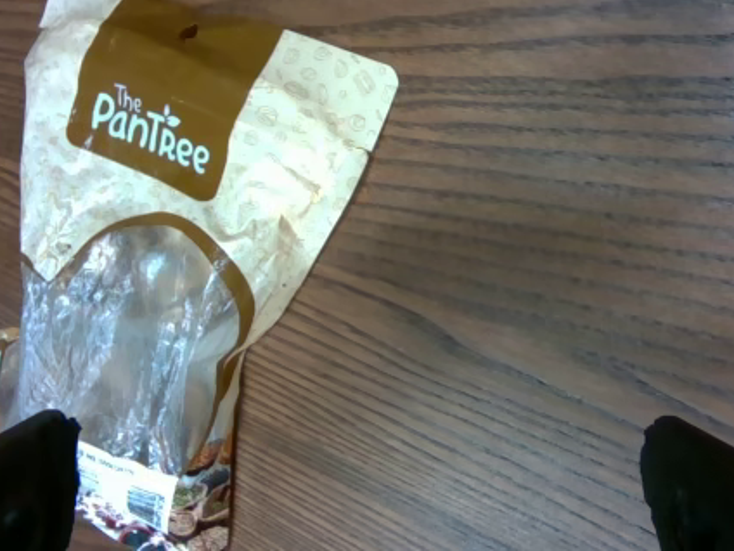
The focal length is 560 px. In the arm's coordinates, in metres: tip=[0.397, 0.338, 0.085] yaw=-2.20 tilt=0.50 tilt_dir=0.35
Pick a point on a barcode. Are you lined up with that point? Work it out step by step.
Barcode: pixel (142, 499)
Spot straight below the gripper: (495, 306)
Error right in the image ≈ -0.127 m
Error up in the image ≈ -0.087 m
Image right, in the arm's axes = (cos(yaw), sin(yaw)) = (cos(-2.20), sin(-2.20)) = (-0.589, -0.808)
Image up, in the arm's axes = (-sin(yaw), cos(yaw)) = (0.808, -0.589)
Move = error right · image right + error up · image up = -0.127 · (-0.589, -0.808) + (-0.087) · (0.808, -0.589) = (0.005, 0.154) m
New position = tip + move = (0.397, 0.338) + (0.005, 0.154) = (0.402, 0.492) m
Distance to move = √(0.005² + 0.154²) = 0.154 m
Lined up (within 0.02 m)? 0.154 ≥ 0.02, so no
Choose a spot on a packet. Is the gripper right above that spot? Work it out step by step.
Packet: pixel (203, 116)
Spot straight below the gripper: (495, 306)
Error right in the image ≈ -0.095 m
Error up in the image ≈ 0.059 m
Image right, in the arm's axes = (cos(yaw), sin(yaw)) = (cos(-2.20), sin(-2.20)) = (-0.589, -0.808)
Image up, in the arm's axes = (-sin(yaw), cos(yaw)) = (0.808, -0.589)
Move = error right · image right + error up · image up = -0.095 · (-0.589, -0.808) + 0.059 · (0.808, -0.589) = (0.104, 0.042) m
New position = tip + move = (0.397, 0.338) + (0.104, 0.042) = (0.501, 0.380) m
Distance to move = √(0.104² + 0.042²) = 0.112 m
Lined up (within 0.02 m)? 0.112 ≥ 0.02, so no
